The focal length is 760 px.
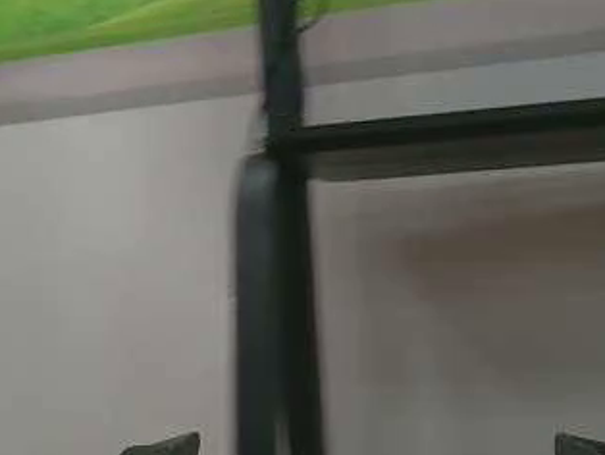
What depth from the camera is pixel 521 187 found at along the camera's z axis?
2.885ft

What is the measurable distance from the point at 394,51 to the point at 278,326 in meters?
0.41

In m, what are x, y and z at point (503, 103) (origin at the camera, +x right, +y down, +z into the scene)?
(0.237, -0.145, 0.886)

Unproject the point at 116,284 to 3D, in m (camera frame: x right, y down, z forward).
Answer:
(-0.249, 0.078, 1.025)

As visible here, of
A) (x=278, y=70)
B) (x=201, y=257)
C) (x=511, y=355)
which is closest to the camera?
(x=278, y=70)

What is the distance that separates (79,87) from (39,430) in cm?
47.8

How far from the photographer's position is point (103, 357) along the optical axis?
1030 mm

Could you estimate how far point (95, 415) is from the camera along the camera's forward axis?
1034mm

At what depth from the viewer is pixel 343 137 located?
62.5 cm

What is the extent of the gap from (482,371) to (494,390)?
2.7 centimetres

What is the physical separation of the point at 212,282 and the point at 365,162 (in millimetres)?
348

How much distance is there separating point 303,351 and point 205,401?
0.24 metres

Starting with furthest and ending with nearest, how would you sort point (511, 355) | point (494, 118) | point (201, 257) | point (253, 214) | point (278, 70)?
point (201, 257), point (511, 355), point (278, 70), point (253, 214), point (494, 118)

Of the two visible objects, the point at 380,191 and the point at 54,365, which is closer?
the point at 380,191

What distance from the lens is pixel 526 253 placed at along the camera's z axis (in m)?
0.88

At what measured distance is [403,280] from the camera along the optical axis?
36.09 inches

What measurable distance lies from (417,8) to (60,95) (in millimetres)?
490

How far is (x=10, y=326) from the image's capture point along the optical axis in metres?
1.07

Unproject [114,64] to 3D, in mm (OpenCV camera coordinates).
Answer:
(-247, -213, 1027)

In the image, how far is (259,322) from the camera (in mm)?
667

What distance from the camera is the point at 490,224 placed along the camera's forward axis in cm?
88.9

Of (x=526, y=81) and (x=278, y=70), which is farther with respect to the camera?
(x=526, y=81)

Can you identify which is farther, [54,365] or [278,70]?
[54,365]
